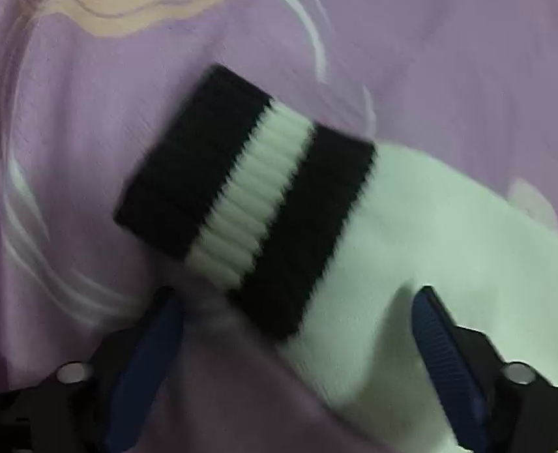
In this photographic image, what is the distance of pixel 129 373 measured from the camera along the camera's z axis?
0.077 metres

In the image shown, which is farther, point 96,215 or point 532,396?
point 96,215

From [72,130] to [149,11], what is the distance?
54 mm

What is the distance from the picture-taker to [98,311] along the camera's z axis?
0.325 ft

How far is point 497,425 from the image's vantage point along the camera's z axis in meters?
0.066

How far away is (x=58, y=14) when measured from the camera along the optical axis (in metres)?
0.111

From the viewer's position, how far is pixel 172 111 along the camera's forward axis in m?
0.120

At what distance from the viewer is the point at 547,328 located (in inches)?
5.84

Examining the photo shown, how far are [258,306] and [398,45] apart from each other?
130 millimetres

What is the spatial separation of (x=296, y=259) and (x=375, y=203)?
37 mm

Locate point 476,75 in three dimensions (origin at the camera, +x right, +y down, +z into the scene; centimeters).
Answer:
(10.1, -7.6, 17.7)

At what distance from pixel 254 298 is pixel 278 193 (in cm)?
3.1

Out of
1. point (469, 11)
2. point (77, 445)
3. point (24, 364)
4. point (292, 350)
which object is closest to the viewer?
point (77, 445)

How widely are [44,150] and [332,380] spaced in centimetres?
11.0

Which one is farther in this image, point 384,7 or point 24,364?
point 384,7

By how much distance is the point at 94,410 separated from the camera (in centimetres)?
6.8

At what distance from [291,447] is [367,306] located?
51 mm

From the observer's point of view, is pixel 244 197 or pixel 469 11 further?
pixel 469 11

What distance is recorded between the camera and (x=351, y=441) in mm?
113

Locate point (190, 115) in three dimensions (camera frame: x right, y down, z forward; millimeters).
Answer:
(-27, -33, 116)

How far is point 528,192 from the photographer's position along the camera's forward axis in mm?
171

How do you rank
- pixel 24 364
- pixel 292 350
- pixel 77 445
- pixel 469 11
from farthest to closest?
pixel 469 11 → pixel 292 350 → pixel 24 364 → pixel 77 445

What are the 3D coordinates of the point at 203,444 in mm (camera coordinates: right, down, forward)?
(-21, 61, 99)
